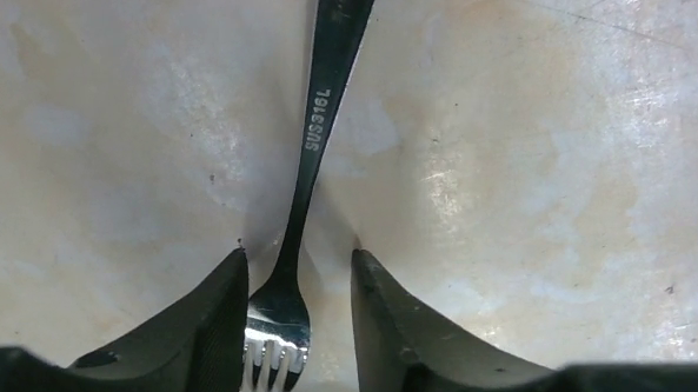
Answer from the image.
The straight-line distance between the gripper tips and the fork is 31 millimetres.
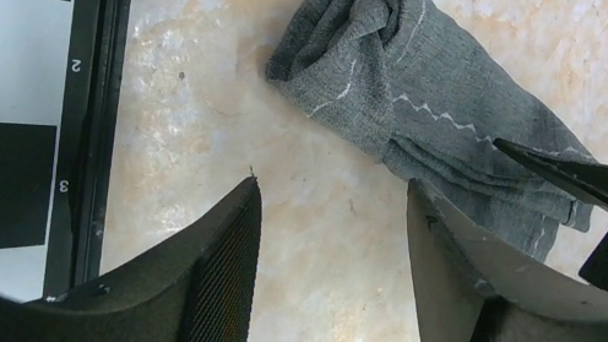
The straight-line distance between the gripper tips and the cloth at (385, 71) is 93 millimetres.
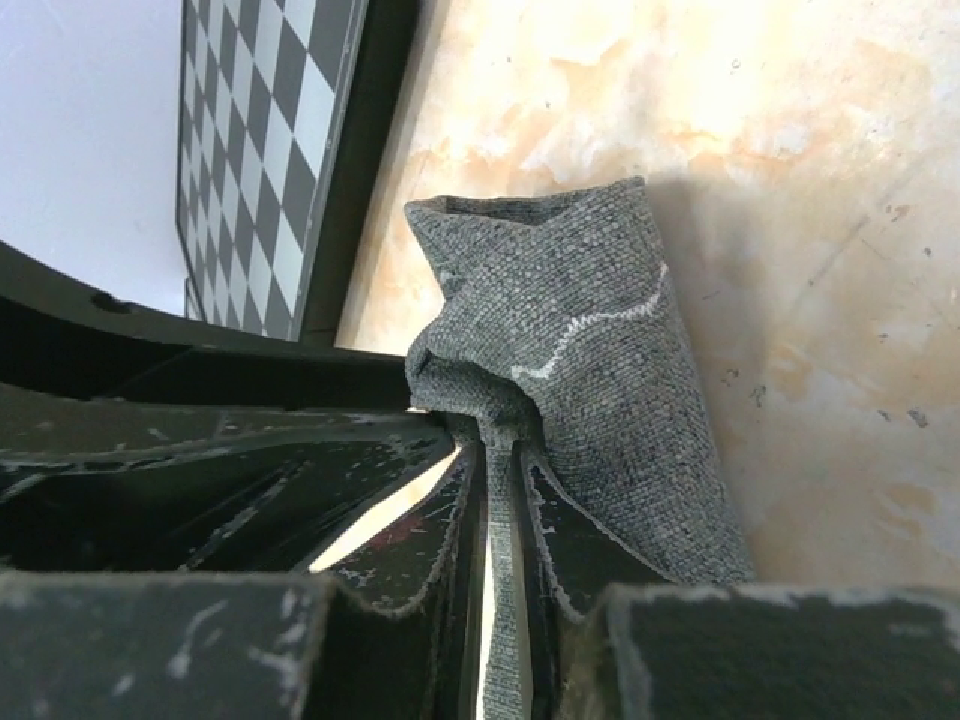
The straight-line distance between the gripper tips and the cloth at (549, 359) is 35 millimetres.
